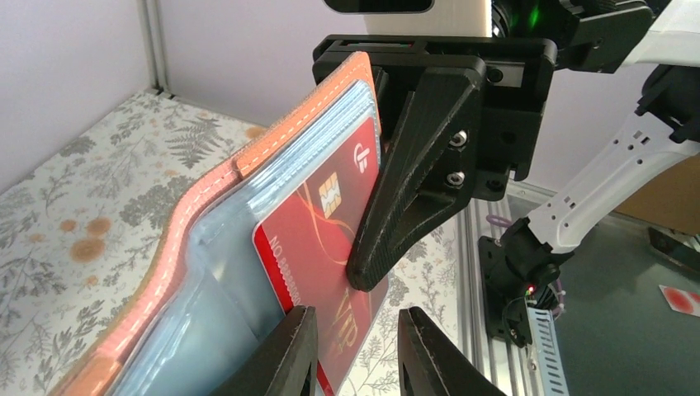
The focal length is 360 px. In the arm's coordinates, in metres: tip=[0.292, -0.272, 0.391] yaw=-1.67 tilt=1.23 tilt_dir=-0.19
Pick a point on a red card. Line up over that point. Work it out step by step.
Red card: at (305, 234)
Spot straight below the gripper: (338, 366)
Error right in the picture ~ -0.018 m
Error up in the picture ~ 0.014 m
Picture right, in the arm's axes = (cos(yaw), sin(yaw)) = (cos(-1.67), sin(-1.67)) = (-0.099, -0.995)
Picture up, in the arm's axes = (-sin(yaw), cos(yaw)) = (0.995, -0.099)
Move = error right * picture right + error up * picture up = -0.018 * (-0.099, -0.995) + 0.014 * (0.995, -0.099) = (0.016, 0.017) m
Target = tip + move = (0.292, -0.272) + (0.016, 0.017) = (0.308, -0.255) m
Length of the move = sqrt(0.016**2 + 0.017**2) = 0.023 m
Lined up before moving (within 0.02 m)? 0.023 >= 0.02, so no
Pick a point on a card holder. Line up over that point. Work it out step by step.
Card holder: at (178, 286)
Spot straight below the gripper: (338, 366)
Error right in the picture ~ -0.039 m
Error up in the picture ~ -0.010 m, after correcting for the viewing angle (in raw pixels, the point is above the landing spot)
Picture right, in the arm's axes = (cos(yaw), sin(yaw)) = (cos(-1.67), sin(-1.67)) = (-0.099, -0.995)
Picture up, in the arm's axes = (-sin(yaw), cos(yaw)) = (0.995, -0.099)
Move = error right * picture right + error up * picture up = -0.039 * (-0.099, -0.995) + (-0.010) * (0.995, -0.099) = (-0.006, 0.040) m
Target = tip + move = (0.292, -0.272) + (-0.006, 0.040) = (0.286, -0.232) m
Length of the move = sqrt((-0.006)**2 + 0.040**2) = 0.040 m
Lined up before moving (within 0.02 m)? 0.040 >= 0.02, so no
